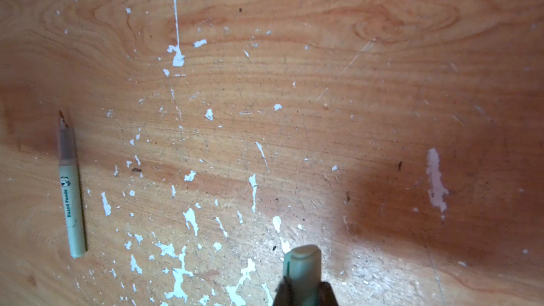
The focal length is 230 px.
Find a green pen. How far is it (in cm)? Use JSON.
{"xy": [68, 169], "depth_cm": 20.8}
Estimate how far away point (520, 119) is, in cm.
9.8
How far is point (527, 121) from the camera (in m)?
0.098
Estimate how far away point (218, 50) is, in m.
0.147
